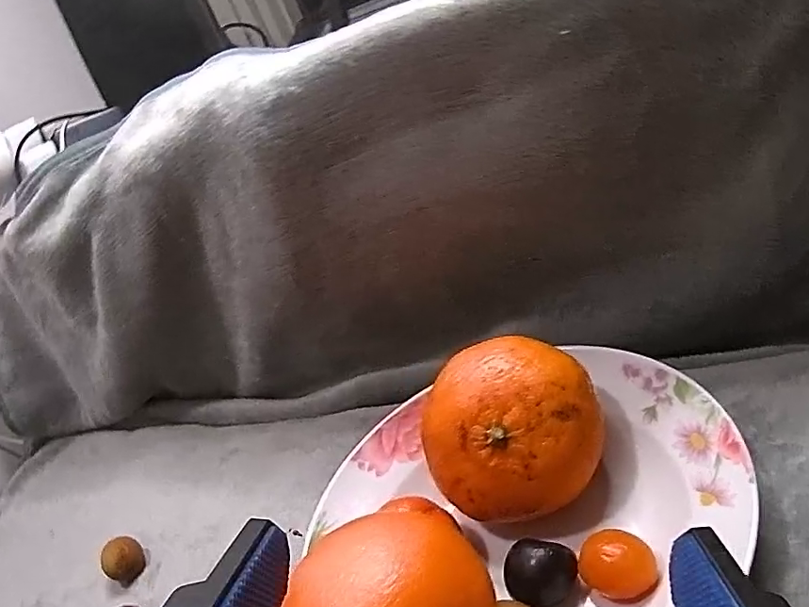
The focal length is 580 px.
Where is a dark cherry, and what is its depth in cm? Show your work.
Position in the image: (540, 572)
Edges: (505, 560), (576, 587)
Size in the image = sqrt((576 - 505)**2 + (587 - 560)**2) = 76 px
Actual size ~ 2.7 cm
Distance from the camera = focal length * actual size / size in the image = 580 * 2.7 / 76 = 20.6 cm
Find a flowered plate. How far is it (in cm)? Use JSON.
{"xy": [736, 481], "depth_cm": 18.5}
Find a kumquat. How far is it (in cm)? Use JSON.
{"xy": [620, 563], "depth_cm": 18.7}
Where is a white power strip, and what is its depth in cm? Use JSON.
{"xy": [1, 160], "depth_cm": 30.5}
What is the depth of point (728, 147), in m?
0.206
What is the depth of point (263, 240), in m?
0.272
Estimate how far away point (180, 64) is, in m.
0.794
